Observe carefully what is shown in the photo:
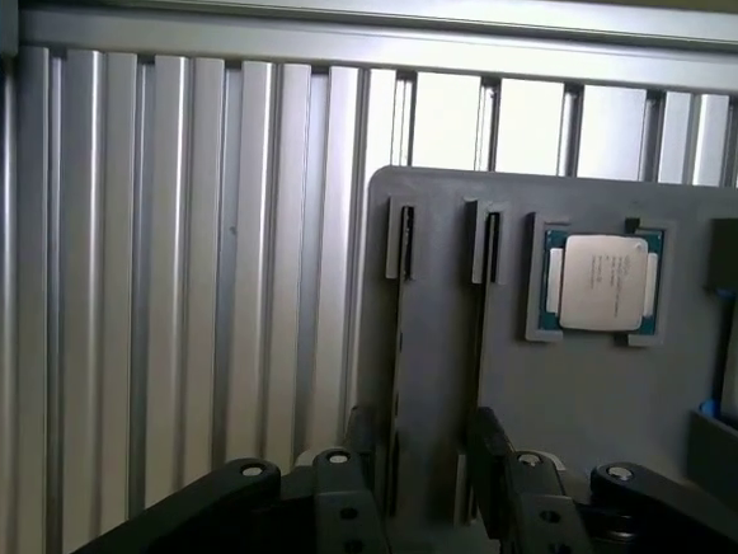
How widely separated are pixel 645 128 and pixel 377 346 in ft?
0.55

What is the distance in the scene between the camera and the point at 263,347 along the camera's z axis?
24.1 centimetres

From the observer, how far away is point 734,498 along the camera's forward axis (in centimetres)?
20.5

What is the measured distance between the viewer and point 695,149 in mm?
234

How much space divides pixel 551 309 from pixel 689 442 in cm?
10.1

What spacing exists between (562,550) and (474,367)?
0.521 feet

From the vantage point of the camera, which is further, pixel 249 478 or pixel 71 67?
pixel 71 67

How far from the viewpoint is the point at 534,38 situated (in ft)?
0.76

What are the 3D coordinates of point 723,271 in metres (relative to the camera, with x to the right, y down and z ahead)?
(0.160, -0.003, 0.220)

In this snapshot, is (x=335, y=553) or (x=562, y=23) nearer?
(x=335, y=553)

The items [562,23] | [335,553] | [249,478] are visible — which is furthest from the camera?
[562,23]

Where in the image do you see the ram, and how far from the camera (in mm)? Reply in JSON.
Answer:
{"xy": [398, 347], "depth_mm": 230}

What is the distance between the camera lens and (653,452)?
9.36 inches

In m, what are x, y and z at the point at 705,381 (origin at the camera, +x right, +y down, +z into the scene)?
(0.163, 0.051, 0.235)

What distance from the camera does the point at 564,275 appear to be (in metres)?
0.22

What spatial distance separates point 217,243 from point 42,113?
0.10 metres

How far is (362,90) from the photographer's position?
0.23 metres

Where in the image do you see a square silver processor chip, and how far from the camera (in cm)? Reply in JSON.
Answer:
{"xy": [603, 281], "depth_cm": 21.7}

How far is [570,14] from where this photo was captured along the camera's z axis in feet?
0.75
